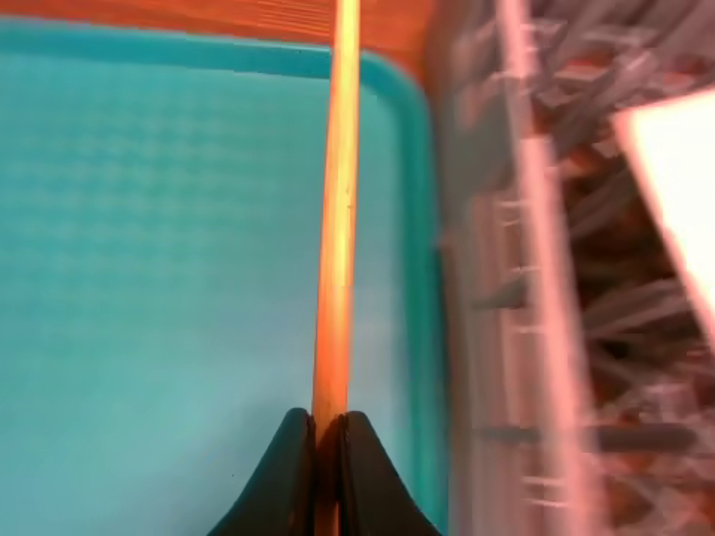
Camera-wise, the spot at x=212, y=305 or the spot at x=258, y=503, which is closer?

It looks like the spot at x=258, y=503 is nearer.

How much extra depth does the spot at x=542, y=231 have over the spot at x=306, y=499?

10.4cm farther.

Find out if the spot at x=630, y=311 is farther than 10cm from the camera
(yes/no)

Yes

